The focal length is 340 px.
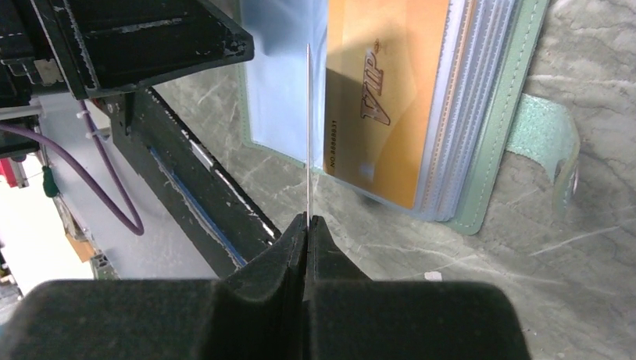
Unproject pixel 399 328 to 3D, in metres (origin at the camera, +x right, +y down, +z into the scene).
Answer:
(0.007, 0.013, 0.030)

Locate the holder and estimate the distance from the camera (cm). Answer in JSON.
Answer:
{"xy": [501, 111], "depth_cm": 12.4}

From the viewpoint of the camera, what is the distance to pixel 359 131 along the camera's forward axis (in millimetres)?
155

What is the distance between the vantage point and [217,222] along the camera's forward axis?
0.315 metres

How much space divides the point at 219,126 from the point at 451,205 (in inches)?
7.22

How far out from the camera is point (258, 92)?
0.660 ft

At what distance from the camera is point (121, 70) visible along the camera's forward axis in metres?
0.146

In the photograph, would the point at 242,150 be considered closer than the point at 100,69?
No

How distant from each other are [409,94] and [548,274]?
0.304ft

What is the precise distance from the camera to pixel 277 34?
177 millimetres

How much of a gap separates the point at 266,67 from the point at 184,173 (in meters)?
0.178

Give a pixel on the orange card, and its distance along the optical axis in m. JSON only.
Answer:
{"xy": [384, 96], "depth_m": 0.140}

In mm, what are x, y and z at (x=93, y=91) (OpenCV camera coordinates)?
(-92, -36, 138)

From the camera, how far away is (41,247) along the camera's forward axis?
8.028ft

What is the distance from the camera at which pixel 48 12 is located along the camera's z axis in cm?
12.0

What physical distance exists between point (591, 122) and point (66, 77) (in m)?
0.190

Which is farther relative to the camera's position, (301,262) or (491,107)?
(491,107)

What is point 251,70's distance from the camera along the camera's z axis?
19.9 centimetres

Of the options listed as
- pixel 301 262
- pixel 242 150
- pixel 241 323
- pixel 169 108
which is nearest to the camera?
pixel 241 323
